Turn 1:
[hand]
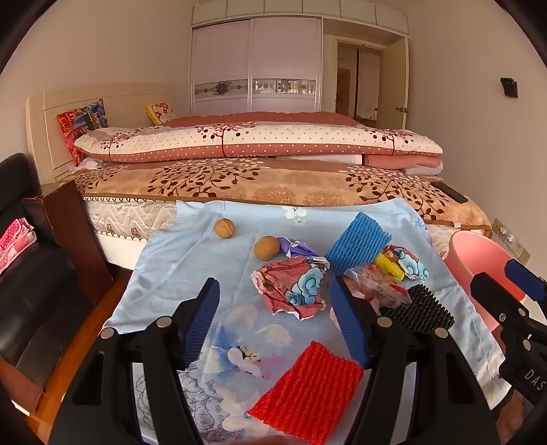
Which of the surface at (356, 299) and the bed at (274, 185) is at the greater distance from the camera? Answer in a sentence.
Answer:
Of the surface at (356, 299) and the bed at (274, 185), the one farther from the camera is the bed at (274, 185).
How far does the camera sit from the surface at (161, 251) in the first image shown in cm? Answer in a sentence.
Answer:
The z-distance from the camera to the surface at (161, 251) in the first image shown is 29.5 centimetres.
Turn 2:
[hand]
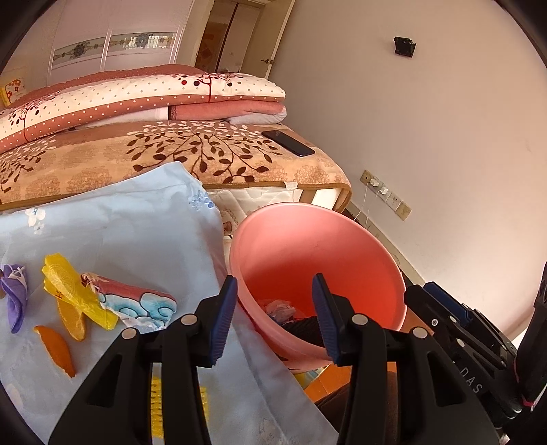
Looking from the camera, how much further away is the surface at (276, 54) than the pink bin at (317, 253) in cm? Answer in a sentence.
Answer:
Taking the pink bin at (317, 253) as the reference, the surface at (276, 54) is farther away by 157.2 centimetres.
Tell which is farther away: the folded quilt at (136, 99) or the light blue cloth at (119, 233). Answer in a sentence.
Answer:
From the camera's viewpoint, the farther of the folded quilt at (136, 99) and the light blue cloth at (119, 233) is the folded quilt.
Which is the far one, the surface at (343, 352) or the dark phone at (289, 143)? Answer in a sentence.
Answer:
Between the surface at (343, 352) and the dark phone at (289, 143), the more distant from the lens is the dark phone at (289, 143).
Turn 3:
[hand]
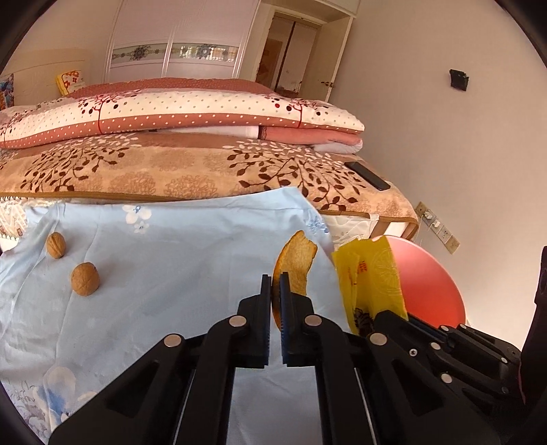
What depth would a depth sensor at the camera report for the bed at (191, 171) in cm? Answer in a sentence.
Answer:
The camera sees the bed at (191, 171) at a depth of 39.1 centimetres.
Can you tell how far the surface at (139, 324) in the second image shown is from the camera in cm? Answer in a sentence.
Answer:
From where the picture was taken, the surface at (139, 324) in the second image shown is about 14.2 centimetres away.
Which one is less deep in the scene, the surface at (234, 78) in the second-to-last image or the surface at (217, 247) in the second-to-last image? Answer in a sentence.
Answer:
Depth-wise, of the surface at (234, 78) in the second-to-last image and the surface at (217, 247) in the second-to-last image, the nearer is the surface at (217, 247) in the second-to-last image.
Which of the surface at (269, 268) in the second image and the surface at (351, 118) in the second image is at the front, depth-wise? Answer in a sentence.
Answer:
Between the surface at (351, 118) in the second image and the surface at (269, 268) in the second image, the nearer to the camera turns out to be the surface at (269, 268) in the second image.
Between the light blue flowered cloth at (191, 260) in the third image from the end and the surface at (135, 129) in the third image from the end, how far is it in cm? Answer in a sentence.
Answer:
Measured point to point, the surface at (135, 129) in the third image from the end and the light blue flowered cloth at (191, 260) in the third image from the end are 126.1 centimetres apart.
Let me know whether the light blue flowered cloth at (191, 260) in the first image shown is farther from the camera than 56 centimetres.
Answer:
nope
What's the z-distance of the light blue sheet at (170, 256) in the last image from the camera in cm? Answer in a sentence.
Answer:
The distance between the lens and the light blue sheet at (170, 256) in the last image is 23.5 centimetres.
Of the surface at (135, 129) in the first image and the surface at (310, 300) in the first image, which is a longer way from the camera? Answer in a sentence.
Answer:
Of the surface at (135, 129) in the first image and the surface at (310, 300) in the first image, the more distant from the viewpoint is the surface at (135, 129) in the first image.
